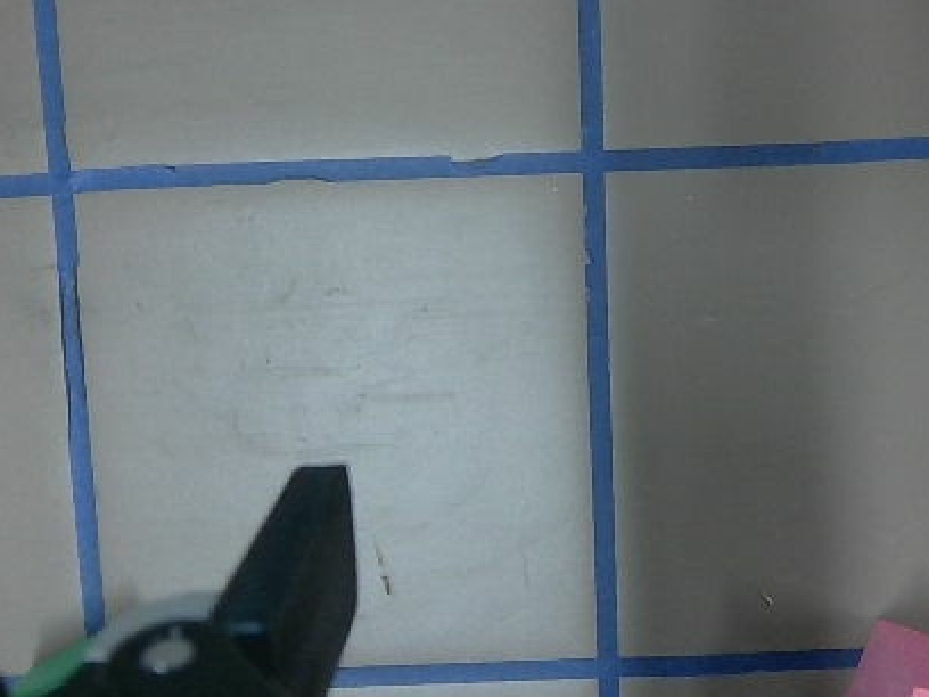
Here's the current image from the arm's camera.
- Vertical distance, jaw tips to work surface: 319 millimetres
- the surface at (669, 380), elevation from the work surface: 0 millimetres
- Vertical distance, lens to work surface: 474 millimetres
